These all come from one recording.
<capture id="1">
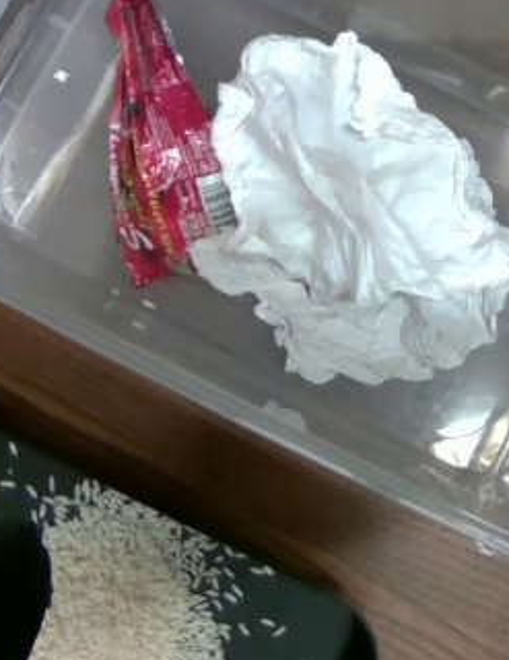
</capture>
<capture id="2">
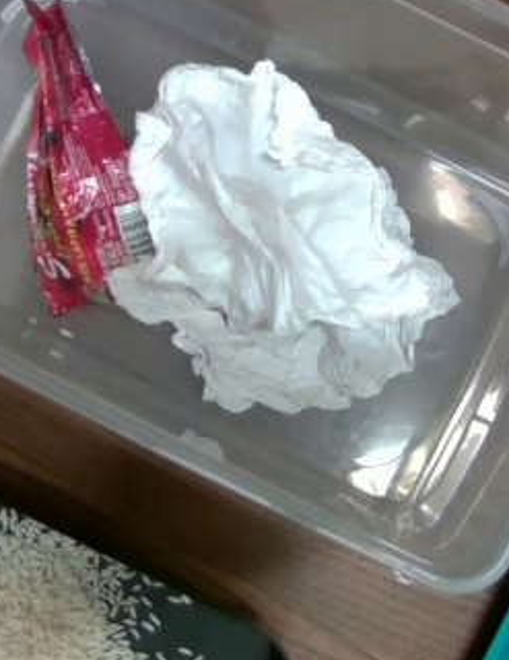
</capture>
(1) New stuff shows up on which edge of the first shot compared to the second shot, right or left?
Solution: left
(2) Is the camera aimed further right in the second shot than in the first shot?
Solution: yes
